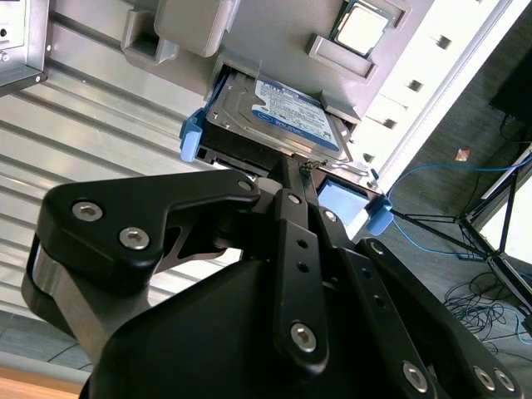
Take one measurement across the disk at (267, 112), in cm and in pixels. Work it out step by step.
Actual size ≈ 8.5 cm
Edge pixels: (220, 93), (343, 142)
Size in the image = √((343 - 220)² + (142 - 93)²) = 132 px
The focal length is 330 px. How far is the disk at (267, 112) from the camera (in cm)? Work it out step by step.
Depth = focal length · actual size / size in the image = 330 · 8.5 / 132 = 21.2 cm
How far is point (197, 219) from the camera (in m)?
0.099
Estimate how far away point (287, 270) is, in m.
0.079
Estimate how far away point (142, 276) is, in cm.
7.0
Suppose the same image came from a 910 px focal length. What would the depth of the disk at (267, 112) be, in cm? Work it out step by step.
Depth = focal length · actual size / size in the image = 910 · 8.5 / 132 = 58.6 cm
